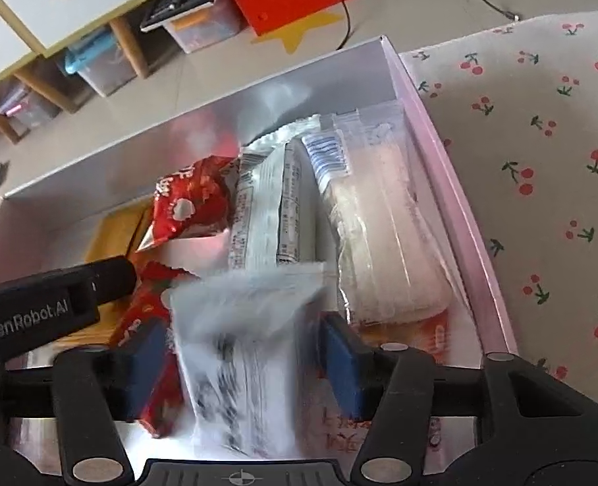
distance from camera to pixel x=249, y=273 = 7.2 inches.
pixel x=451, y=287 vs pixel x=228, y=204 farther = Pixel x=228, y=204.
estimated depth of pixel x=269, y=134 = 9.9 inches.
